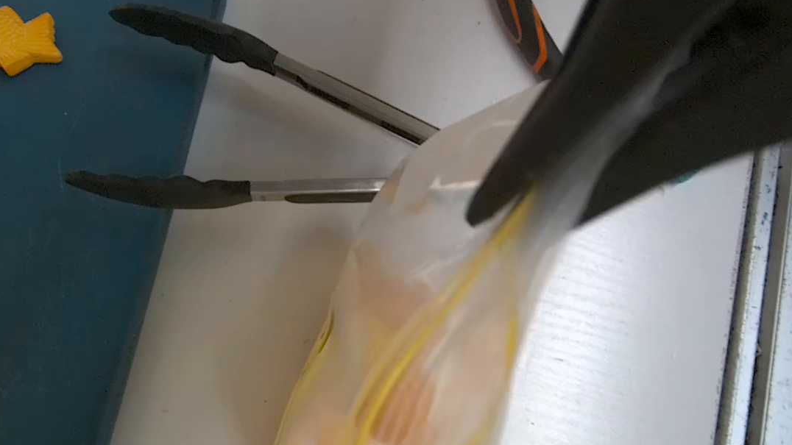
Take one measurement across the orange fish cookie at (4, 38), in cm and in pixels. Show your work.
Real size ≈ 3.5 cm
Edges: (0, 66), (9, 7)
Size in the image = √((9 − 0)² + (66 − 7)²) = 60 px
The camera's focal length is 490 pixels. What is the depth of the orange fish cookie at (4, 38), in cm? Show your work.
Distance from the camera = focal length × real size / size in the image = 490 × 3.5 / 60 = 28.6 cm
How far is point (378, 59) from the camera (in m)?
0.299
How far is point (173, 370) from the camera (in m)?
0.264
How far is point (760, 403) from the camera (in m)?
0.266
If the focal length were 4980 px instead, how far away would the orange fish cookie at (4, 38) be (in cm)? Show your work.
Distance from the camera = focal length × real size / size in the image = 4980 × 3.5 / 60 = 290.5 cm
